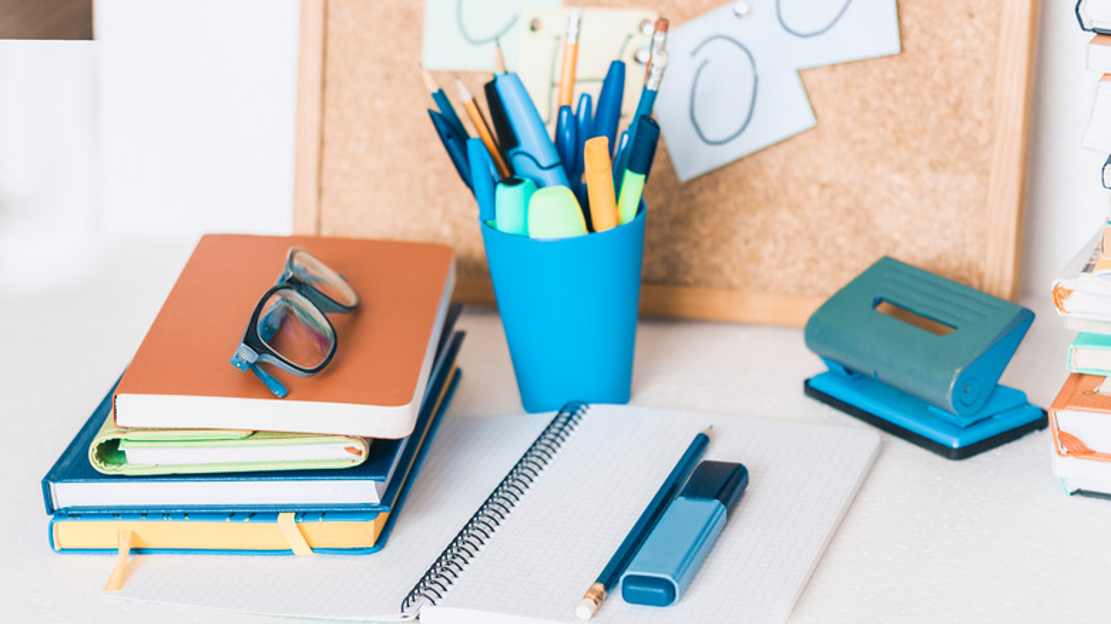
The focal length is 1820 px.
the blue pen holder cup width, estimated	10.0 centimetres
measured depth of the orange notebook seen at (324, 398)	100.5 centimetres
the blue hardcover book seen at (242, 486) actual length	22.8 centimetres
